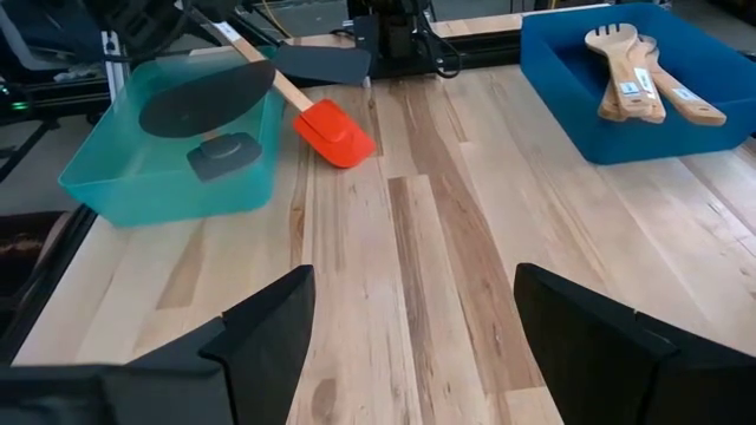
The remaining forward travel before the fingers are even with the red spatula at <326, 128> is 33.5 centimetres.
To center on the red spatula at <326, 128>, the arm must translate left.
